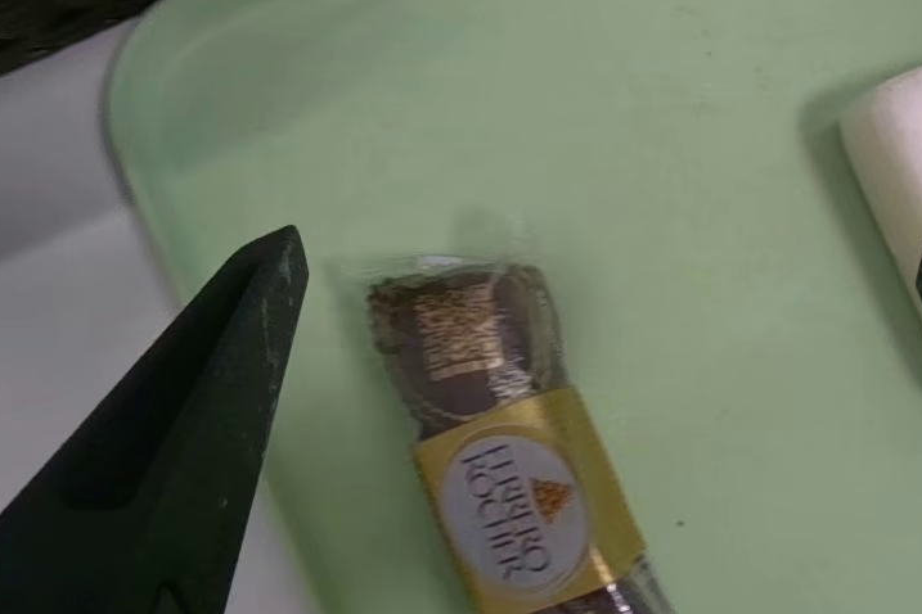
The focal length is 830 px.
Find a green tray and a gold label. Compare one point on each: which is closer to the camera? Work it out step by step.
Green tray: at (566, 49), depth ≈ 23.2 cm
Gold label: at (543, 535), depth ≈ 17.5 cm
Comparison: 17.5 < 23.2
Closer to the camera: gold label
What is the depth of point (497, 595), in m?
0.179
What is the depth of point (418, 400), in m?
0.189
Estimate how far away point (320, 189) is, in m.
0.221
